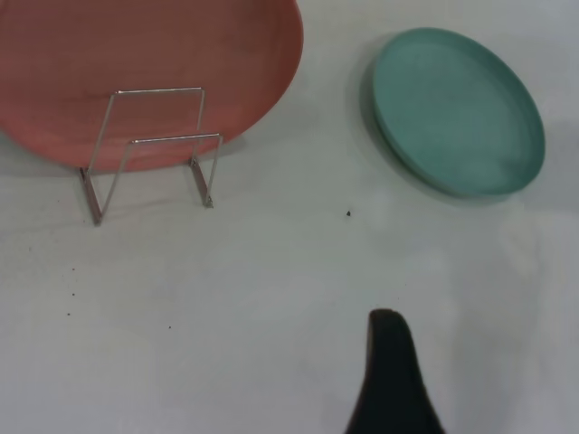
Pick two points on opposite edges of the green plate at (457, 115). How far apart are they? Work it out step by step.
Actual span ≈ 19.4 cm
Edge pixels: (386, 44), (526, 184)
Apparent span = sqrt((526 - 386)^2 + (184 - 44)^2) = 198 px
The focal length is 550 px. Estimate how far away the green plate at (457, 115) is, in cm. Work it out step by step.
Distance = focal length * actual span / apparent span = 550 * 19.4 / 198 = 53.9 cm
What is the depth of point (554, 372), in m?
0.489
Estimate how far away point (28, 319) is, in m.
0.356
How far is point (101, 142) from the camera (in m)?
0.394
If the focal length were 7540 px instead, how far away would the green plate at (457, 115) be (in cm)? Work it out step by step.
Distance = focal length * actual span / apparent span = 7540 * 19.4 / 198 = 738.8 cm
